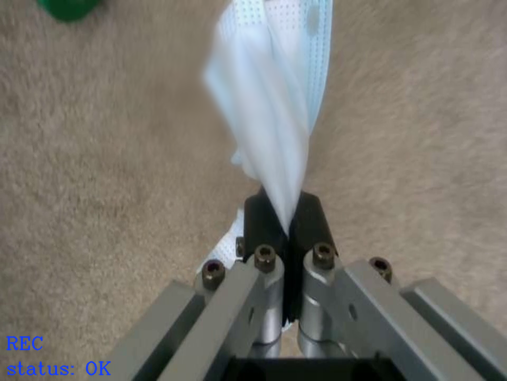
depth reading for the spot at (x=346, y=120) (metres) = 0.188
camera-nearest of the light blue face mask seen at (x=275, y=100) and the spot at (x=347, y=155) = light blue face mask seen at (x=275, y=100)
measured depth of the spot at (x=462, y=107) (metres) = 0.191
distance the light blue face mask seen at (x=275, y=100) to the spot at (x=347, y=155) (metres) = 0.106
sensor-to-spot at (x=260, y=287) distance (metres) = 0.082
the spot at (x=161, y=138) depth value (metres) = 0.181
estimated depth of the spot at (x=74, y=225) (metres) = 0.186
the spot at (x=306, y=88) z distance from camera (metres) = 0.116
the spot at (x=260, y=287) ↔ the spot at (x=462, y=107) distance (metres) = 0.203
